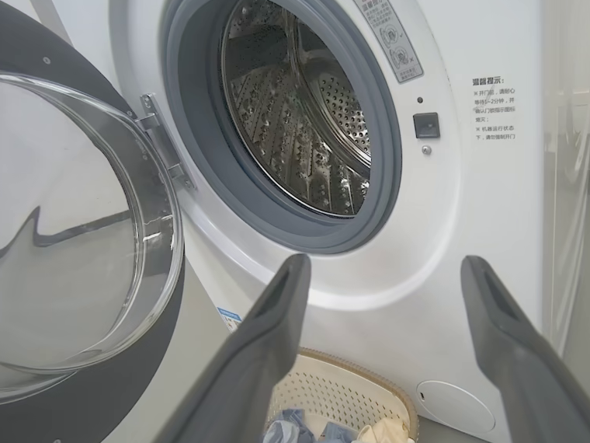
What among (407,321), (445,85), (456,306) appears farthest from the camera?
(407,321)

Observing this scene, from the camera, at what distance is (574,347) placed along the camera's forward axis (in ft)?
1.863

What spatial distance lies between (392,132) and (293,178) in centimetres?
33.6

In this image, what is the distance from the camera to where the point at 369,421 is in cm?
56.3

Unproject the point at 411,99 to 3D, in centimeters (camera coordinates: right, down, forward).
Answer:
(10.0, -10.6, 32.0)

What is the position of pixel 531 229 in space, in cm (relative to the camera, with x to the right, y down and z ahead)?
(19.4, 0.6, 28.5)

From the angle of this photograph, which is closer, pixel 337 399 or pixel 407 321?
pixel 407 321

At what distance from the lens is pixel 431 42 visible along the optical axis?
281mm

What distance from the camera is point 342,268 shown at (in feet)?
1.653

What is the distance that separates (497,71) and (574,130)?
0.197 m

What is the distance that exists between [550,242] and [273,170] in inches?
17.94

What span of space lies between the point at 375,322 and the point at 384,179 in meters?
0.205

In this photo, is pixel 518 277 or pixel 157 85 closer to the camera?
pixel 518 277

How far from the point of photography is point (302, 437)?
569 mm

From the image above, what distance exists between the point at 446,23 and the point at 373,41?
3.01 inches

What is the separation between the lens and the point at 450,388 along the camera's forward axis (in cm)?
46.3

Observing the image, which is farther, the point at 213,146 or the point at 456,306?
the point at 213,146

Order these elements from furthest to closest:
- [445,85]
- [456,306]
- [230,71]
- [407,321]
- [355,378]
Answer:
[230,71]
[355,378]
[407,321]
[456,306]
[445,85]

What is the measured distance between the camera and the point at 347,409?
585mm

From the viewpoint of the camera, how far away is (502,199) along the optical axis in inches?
11.37

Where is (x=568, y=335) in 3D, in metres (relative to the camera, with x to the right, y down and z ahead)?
(0.484, 0.204, 0.591)

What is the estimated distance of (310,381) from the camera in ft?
2.022

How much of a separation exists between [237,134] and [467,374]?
1.567 feet
